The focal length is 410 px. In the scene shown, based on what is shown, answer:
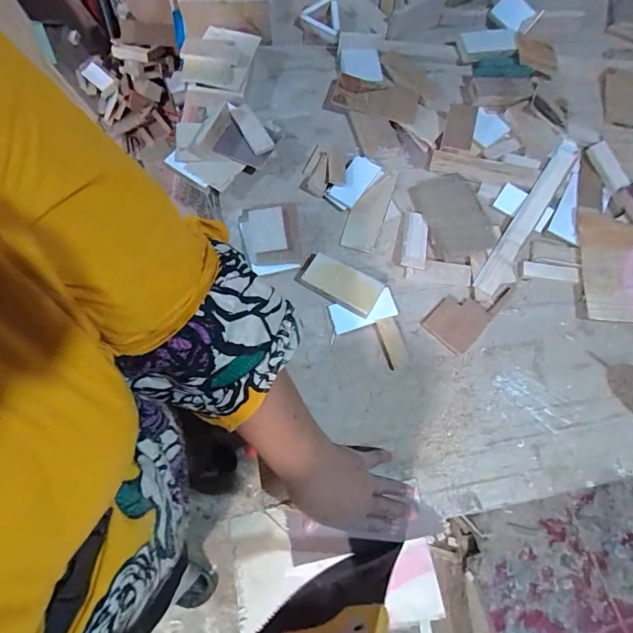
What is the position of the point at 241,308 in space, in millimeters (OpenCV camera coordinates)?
(-53, -6, 291)

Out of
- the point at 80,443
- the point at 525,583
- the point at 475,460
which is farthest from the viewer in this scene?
the point at 525,583

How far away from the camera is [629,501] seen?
102.2cm

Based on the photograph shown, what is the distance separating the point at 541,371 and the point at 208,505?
947 mm

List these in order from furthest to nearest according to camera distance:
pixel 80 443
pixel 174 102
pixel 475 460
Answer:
pixel 174 102
pixel 475 460
pixel 80 443

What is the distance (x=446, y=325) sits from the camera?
0.554m

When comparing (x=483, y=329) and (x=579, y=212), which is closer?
(x=483, y=329)

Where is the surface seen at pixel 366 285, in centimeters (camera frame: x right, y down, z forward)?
(6.8, -4.2, 55.4)

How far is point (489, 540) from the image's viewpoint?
3.226 feet

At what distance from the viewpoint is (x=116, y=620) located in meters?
0.272

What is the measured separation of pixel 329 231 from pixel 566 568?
3.259ft

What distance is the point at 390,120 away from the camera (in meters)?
0.645

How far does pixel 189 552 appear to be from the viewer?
3.473ft

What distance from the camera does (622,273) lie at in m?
0.571

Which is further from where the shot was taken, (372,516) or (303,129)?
(303,129)

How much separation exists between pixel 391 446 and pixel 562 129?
21.96 inches

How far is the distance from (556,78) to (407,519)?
749mm

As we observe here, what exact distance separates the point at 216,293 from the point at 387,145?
47.6cm

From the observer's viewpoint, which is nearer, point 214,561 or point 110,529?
point 110,529

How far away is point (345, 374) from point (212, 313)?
0.959 ft

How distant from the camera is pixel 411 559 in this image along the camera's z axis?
46.6 centimetres

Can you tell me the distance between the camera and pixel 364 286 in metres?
0.554

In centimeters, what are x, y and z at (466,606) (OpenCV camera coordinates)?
(35.6, 68.9, 97.2)
